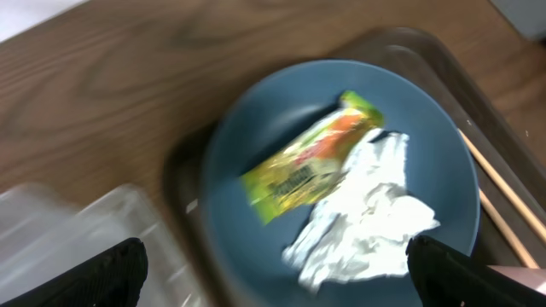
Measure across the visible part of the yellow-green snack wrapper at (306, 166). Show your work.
Real size ≈ 13.1 cm
Endpoints: (255, 209), (376, 110)
Apparent size = √((376 - 255)² + (209 - 110)²) = 156 px
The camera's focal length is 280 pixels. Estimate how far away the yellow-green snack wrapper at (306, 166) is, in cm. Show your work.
Depth = focal length × real size / apparent size = 280 × 13.1 / 156 = 23.5 cm
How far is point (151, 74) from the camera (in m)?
0.28
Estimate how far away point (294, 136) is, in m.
0.25
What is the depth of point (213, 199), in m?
0.21
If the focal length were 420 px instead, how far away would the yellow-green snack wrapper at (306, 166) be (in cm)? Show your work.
Depth = focal length × real size / apparent size = 420 × 13.1 / 156 = 35.3 cm
